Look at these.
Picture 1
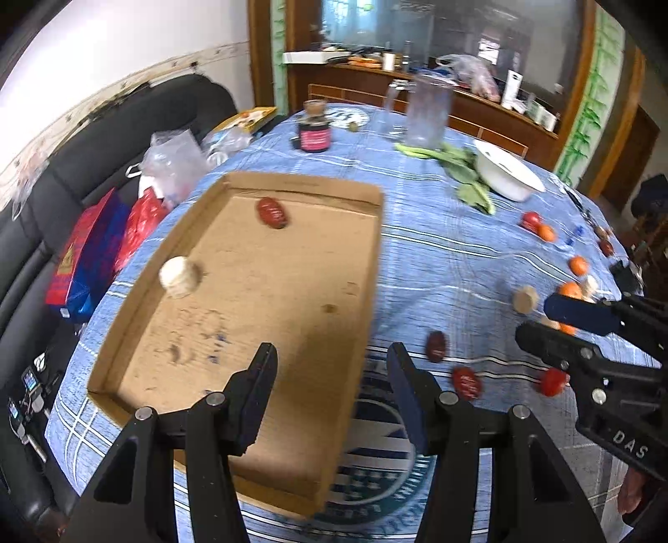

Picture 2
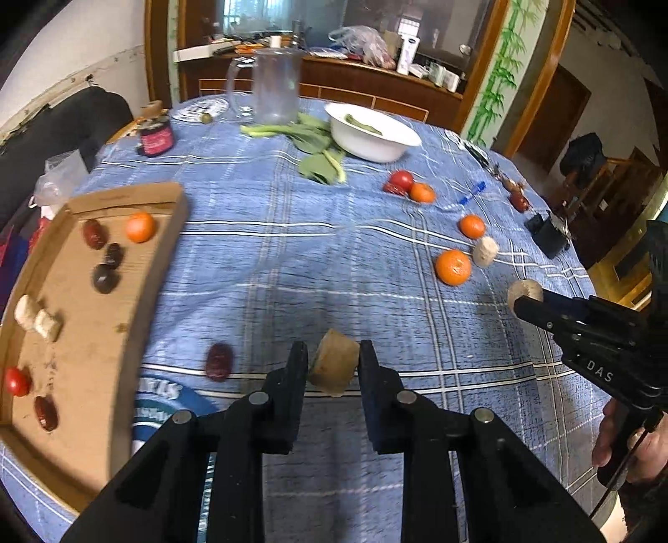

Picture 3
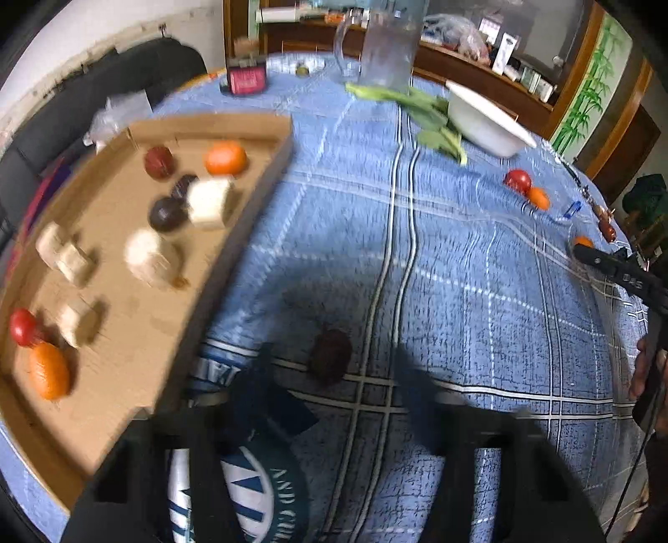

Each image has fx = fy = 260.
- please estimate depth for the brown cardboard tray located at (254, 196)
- 140 mm.
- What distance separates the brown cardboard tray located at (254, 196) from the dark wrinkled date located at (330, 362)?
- 101 mm.
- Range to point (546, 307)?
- 160 mm.
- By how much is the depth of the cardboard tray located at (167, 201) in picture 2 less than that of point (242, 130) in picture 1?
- 619 mm.
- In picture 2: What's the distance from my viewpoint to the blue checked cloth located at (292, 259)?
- 207 mm.
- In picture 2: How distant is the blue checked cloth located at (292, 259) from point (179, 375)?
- 128 mm.
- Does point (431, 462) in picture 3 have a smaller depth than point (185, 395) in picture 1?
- Yes.
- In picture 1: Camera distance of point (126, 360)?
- 171 mm.
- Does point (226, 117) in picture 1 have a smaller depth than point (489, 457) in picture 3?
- No.
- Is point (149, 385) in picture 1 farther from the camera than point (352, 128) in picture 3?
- No.
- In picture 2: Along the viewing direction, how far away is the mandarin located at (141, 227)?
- 192 mm.
